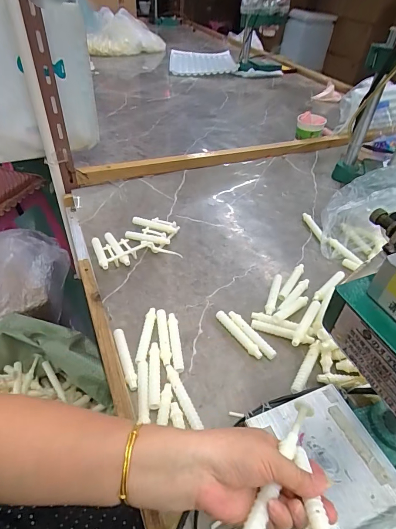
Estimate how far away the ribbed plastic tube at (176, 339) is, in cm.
47.9
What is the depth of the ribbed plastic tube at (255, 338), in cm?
49.1
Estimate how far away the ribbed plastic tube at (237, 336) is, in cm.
49.2
